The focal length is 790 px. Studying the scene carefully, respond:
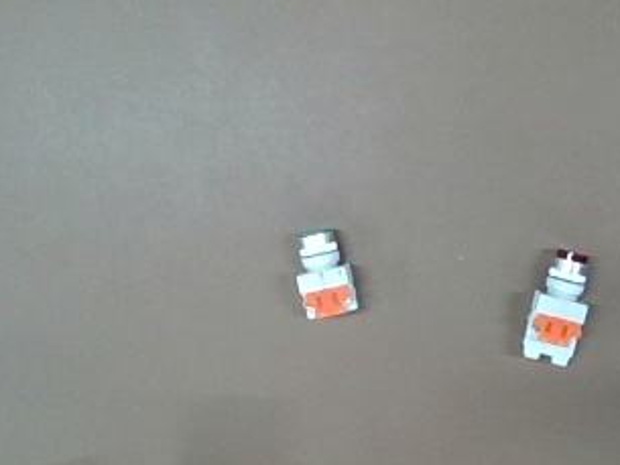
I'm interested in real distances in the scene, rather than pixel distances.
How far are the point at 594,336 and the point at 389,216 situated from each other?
181mm

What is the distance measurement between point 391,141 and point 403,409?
0.205 m

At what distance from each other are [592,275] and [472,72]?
177mm

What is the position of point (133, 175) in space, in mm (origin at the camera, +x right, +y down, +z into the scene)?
(-130, -42, 625)

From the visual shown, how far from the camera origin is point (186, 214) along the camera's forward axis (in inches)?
24.40

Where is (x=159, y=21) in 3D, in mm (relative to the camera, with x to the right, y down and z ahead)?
(-108, -155, 614)

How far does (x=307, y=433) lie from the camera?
24.19 inches

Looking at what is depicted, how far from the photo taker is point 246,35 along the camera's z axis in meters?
0.604

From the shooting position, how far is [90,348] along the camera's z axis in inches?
25.13

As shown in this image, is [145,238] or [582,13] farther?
[145,238]

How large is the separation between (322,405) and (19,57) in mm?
345

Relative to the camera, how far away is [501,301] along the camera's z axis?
583 mm

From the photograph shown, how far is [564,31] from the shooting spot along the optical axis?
0.565 meters

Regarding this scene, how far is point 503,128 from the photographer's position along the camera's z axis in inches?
22.69

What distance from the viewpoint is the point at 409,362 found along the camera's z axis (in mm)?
598

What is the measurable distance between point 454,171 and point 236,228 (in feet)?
0.557

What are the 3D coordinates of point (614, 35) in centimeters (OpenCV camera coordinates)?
(22.4, -14.6, 55.9)

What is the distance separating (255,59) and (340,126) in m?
0.080

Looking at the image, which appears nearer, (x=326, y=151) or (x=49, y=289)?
(x=326, y=151)

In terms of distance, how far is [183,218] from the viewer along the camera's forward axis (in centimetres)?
62.0

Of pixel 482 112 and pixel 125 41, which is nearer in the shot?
pixel 482 112
